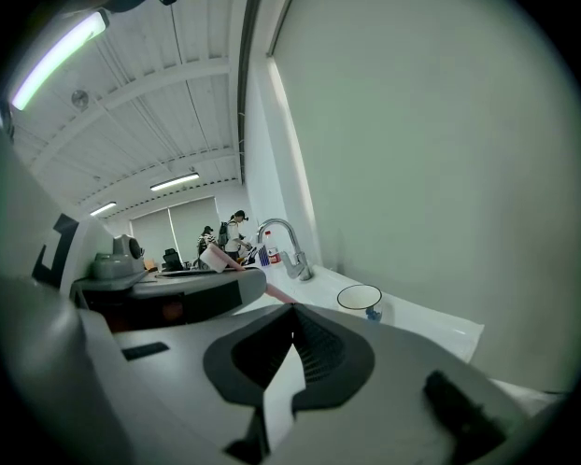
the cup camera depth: 0.23 meters
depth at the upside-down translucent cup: no upside-down translucent cup visible
